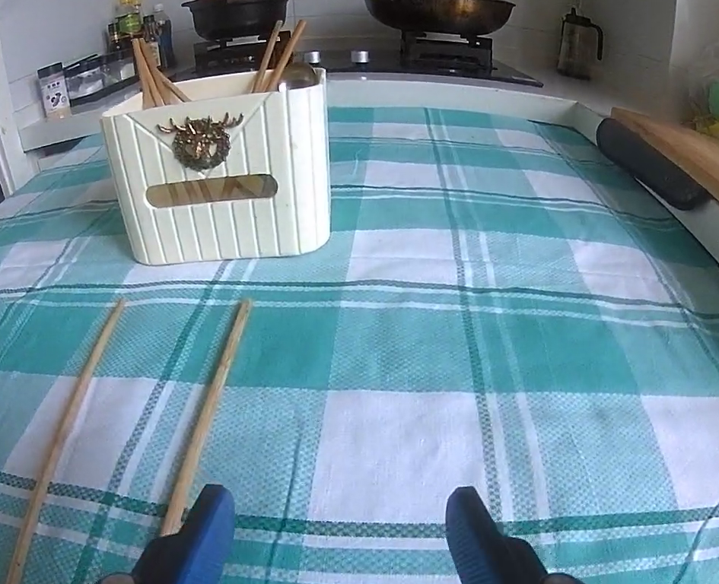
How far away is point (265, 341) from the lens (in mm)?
270

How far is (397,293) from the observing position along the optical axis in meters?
0.308

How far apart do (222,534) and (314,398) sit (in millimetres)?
134

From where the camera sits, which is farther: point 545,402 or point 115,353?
point 115,353

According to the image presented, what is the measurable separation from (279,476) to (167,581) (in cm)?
12.7

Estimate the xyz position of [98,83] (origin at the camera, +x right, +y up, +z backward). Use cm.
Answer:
(-56.1, 49.0, -85.0)

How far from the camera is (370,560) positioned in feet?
0.526

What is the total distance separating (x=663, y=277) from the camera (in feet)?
1.105

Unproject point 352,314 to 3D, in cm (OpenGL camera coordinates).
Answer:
(-0.4, -1.4, -29.0)

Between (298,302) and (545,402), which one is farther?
(298,302)

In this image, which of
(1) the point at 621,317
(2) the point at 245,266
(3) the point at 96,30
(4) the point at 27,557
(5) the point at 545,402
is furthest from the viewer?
(3) the point at 96,30

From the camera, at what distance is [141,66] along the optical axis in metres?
0.363

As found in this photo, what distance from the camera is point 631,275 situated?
1.100ft

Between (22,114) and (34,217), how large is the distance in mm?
481

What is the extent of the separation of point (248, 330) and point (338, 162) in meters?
0.301

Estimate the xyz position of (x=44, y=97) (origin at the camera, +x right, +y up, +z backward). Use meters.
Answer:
(-0.626, 0.432, -0.742)

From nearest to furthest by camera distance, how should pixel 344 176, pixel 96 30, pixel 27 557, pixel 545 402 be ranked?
1. pixel 27 557
2. pixel 545 402
3. pixel 344 176
4. pixel 96 30

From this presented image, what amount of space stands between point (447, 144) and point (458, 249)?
28.4 centimetres

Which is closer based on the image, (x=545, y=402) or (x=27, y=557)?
(x=27, y=557)

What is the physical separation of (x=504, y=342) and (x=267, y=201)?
18.4 centimetres

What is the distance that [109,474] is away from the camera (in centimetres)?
18.7

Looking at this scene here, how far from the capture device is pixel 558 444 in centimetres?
20.5

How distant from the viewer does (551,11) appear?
1.058m
